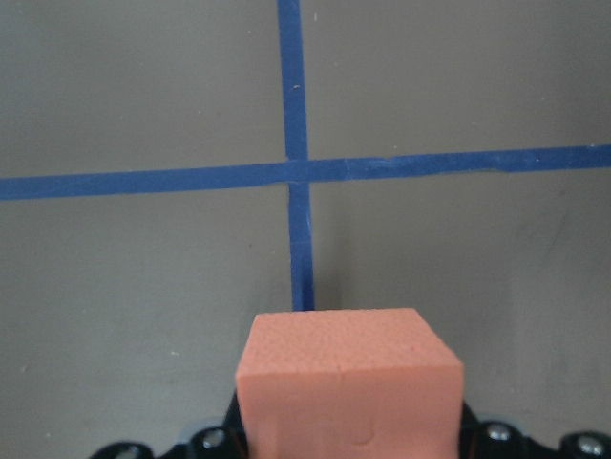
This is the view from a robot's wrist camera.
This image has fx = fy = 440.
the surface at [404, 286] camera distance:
19.8 cm
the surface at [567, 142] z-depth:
19.3 cm
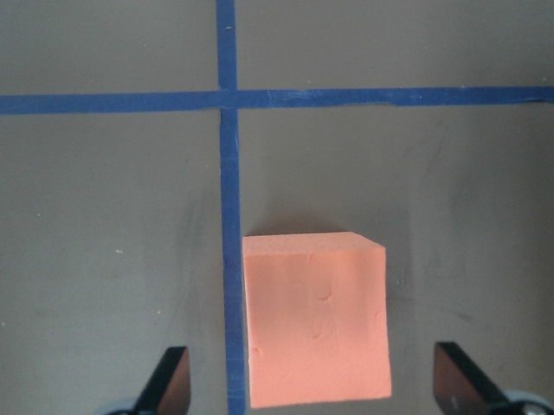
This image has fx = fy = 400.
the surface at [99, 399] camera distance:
21.7 cm
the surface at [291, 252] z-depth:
16.1 cm
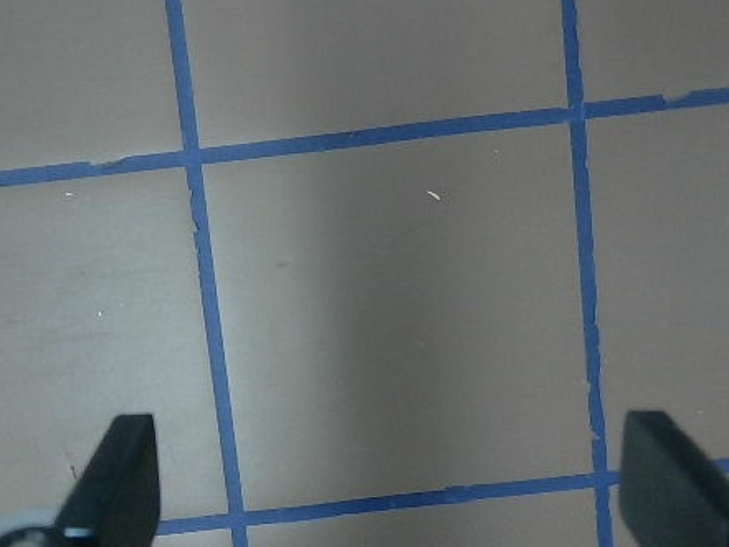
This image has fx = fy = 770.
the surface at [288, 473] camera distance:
51.2 cm
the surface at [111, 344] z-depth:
49.4 cm
